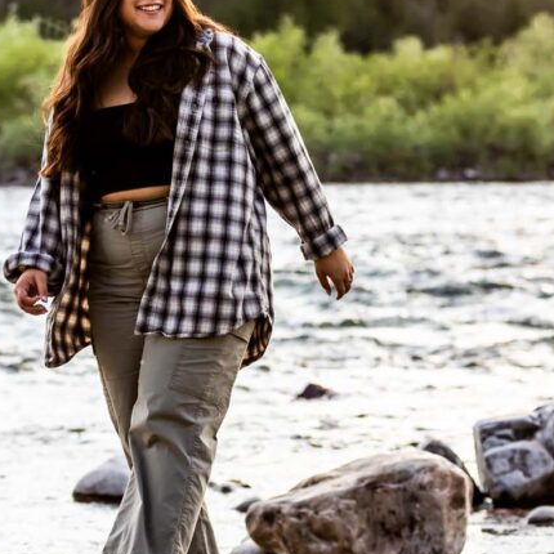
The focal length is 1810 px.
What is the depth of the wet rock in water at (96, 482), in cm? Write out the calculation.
Edge pixels: (75, 484), (127, 484)
True size ≈ 20.7 cm
Apparent size = 127 - 75 = 52 px
Distance = focal length × true size / apparent size = 1810 × 20.7 / 52 = 720.5 cm
